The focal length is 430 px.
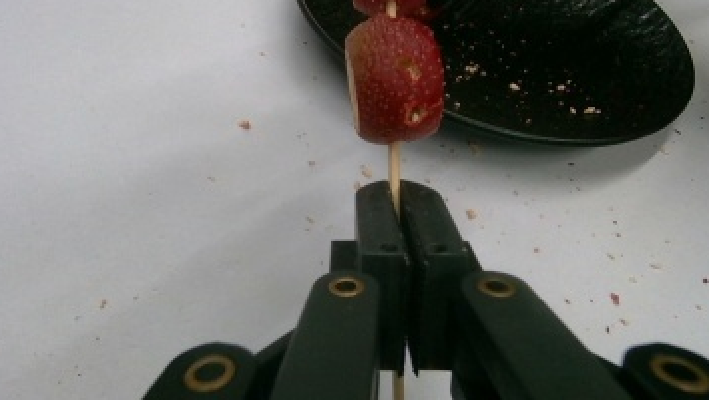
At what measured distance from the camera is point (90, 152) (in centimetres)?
15.7

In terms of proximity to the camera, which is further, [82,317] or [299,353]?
[82,317]

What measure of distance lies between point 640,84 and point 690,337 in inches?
4.78

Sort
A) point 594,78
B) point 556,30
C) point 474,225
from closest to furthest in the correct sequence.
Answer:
point 474,225 → point 594,78 → point 556,30

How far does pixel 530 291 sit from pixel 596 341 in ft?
0.32

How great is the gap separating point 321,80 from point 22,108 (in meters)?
0.12

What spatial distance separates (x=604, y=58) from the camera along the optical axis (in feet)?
0.74

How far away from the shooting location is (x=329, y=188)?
165mm

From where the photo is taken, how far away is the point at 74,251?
135 millimetres

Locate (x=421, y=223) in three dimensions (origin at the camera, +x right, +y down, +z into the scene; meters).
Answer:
(0.013, 0.005, 0.087)

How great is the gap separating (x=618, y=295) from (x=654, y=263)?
2.5 cm

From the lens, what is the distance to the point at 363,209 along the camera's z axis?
9.4 cm

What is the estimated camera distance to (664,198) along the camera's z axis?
0.622 ft

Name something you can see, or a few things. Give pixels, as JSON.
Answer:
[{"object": "thin wooden skewer", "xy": [395, 164]}]

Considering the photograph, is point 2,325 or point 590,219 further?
point 590,219

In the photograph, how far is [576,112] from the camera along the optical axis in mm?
189

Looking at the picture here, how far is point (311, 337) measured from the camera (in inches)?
2.39

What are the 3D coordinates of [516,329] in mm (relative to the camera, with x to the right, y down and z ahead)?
(23, 18, 61)
